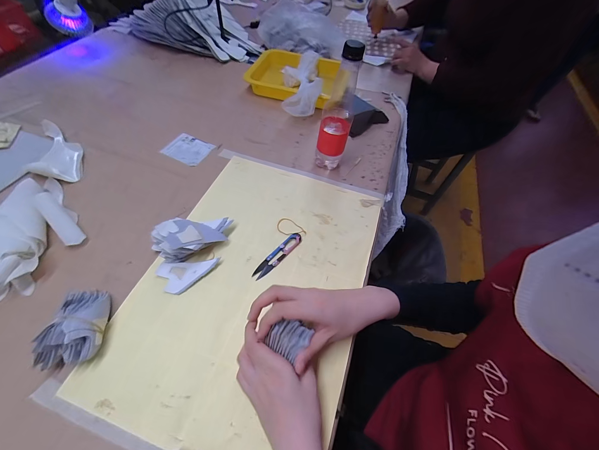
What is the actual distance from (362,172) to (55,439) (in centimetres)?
58.0

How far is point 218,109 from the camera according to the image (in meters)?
0.623

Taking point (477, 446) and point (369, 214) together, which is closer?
point (477, 446)

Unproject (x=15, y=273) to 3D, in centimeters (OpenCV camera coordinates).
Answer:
(-37.5, 6.4, 34.1)

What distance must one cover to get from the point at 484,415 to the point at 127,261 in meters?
0.482

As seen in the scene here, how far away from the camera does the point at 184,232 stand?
1.227ft

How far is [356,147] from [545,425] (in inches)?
19.75

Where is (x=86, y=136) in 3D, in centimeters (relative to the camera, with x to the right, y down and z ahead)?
(-44.4, -18.5, 53.9)

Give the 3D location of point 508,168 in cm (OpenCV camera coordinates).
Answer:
(148.8, -39.9, 184.2)

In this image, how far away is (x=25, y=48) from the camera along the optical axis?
1.464 meters

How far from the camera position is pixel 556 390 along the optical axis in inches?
8.25

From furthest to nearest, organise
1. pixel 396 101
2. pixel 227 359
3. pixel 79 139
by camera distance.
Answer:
pixel 396 101, pixel 79 139, pixel 227 359

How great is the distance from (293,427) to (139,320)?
0.238 meters

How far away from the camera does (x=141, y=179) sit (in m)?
0.465

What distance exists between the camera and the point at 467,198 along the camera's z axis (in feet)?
5.029

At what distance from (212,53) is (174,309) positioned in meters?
0.717

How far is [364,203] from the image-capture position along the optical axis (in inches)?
19.11

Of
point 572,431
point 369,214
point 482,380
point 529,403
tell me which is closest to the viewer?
point 572,431

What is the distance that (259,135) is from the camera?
0.571 metres

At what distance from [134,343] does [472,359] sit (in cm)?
41.2

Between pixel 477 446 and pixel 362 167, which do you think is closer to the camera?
pixel 477 446

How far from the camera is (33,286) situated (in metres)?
0.359

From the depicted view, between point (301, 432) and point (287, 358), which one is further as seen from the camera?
point (287, 358)
